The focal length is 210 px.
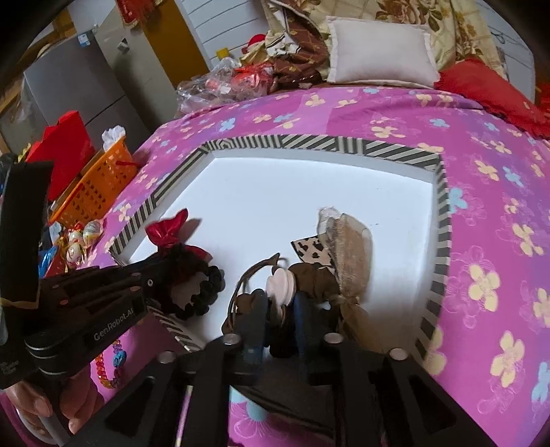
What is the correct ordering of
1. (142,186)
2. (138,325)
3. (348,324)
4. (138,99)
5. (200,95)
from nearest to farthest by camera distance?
(348,324) < (138,325) < (142,186) < (200,95) < (138,99)

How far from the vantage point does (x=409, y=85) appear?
1.406 feet

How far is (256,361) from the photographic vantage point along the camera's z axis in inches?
2.56

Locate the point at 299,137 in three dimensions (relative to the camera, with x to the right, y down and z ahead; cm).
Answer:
(2.5, -12.0, 21.6)

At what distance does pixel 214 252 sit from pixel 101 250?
29.7 cm

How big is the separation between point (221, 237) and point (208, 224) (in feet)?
0.107

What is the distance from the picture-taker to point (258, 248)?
0.609 ft

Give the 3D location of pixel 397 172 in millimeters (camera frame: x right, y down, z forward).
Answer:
(122, -73, 181)

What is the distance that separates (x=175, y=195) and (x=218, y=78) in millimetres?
750

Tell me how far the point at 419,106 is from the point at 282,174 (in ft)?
0.997

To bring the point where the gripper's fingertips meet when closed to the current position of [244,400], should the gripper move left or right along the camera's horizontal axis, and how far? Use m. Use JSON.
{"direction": "left", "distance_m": 0.023}

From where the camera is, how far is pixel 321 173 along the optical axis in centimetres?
21.7

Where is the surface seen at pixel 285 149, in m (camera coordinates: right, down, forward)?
(0.011, -0.116, 0.239)

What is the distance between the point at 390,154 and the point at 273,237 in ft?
0.461

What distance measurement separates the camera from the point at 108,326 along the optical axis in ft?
0.247

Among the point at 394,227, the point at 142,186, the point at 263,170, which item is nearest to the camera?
the point at 394,227

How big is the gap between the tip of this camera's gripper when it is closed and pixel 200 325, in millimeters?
77

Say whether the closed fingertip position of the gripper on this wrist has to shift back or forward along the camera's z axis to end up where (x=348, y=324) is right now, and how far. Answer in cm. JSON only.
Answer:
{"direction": "back", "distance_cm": 3.5}

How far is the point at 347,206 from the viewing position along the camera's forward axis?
0.182m

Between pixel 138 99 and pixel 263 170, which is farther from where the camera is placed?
pixel 138 99

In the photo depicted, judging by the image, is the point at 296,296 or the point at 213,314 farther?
the point at 213,314

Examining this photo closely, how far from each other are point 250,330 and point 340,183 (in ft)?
0.561

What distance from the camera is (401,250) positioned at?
14.3cm

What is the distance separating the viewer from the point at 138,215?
0.244 meters

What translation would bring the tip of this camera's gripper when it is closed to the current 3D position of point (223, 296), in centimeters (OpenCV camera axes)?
(-4.5, 0.7, 3.8)

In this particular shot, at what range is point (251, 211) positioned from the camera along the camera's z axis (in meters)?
0.216

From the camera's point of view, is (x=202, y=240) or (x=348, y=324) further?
(x=202, y=240)
